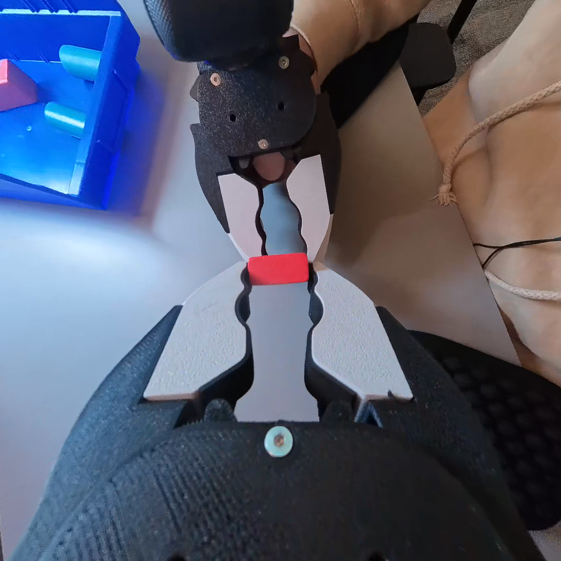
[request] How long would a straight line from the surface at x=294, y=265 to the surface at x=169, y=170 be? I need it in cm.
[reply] Just about 24.3 centimetres.
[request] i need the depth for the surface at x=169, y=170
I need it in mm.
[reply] About 276 millimetres.
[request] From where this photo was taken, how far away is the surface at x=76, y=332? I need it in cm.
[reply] 26.8 centimetres, roughly.
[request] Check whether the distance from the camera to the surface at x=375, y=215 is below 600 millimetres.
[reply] yes
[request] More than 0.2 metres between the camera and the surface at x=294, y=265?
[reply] no
